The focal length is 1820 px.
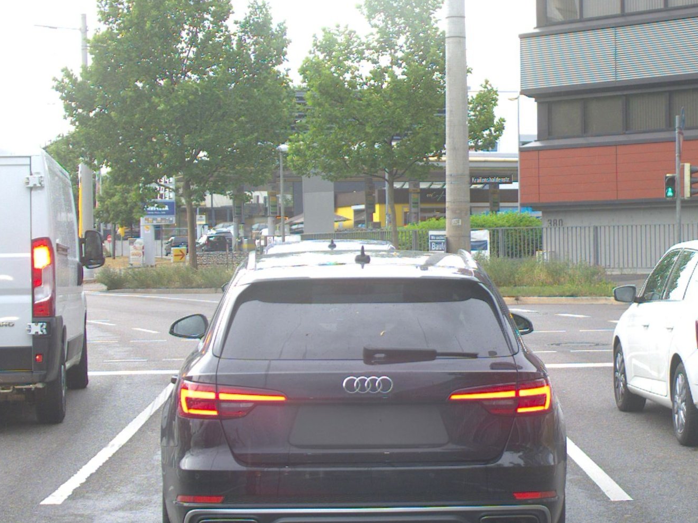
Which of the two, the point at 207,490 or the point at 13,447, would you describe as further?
the point at 13,447

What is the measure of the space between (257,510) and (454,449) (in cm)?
83

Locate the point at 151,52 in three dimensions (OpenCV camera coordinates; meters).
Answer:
(-6.06, -6.39, 56.06)

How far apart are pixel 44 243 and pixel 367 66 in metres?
34.9

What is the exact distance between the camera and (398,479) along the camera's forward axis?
729 centimetres

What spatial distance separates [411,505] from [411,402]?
407 mm

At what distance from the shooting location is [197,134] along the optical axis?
55.0 m

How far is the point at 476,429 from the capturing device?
729cm

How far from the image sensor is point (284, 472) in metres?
7.27

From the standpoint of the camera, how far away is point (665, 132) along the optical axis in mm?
60309

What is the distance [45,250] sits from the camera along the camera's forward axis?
45.4 feet

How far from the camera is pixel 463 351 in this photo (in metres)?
7.30

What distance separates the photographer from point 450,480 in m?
7.30

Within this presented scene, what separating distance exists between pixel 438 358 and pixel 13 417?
7230mm

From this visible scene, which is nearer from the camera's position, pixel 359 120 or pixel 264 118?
pixel 359 120

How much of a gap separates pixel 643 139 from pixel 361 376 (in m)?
54.4

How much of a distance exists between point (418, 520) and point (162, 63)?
50.1 meters

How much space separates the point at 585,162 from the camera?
205ft

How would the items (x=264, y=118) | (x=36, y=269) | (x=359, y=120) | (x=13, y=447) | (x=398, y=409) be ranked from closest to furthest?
(x=398, y=409)
(x=13, y=447)
(x=36, y=269)
(x=359, y=120)
(x=264, y=118)

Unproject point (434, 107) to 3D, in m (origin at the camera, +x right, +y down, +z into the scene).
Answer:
(2.29, -4.08, 48.42)

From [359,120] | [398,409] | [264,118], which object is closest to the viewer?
[398,409]

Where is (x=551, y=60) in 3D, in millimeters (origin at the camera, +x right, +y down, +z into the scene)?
(7103, -7023, 63597)

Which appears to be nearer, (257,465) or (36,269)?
(257,465)
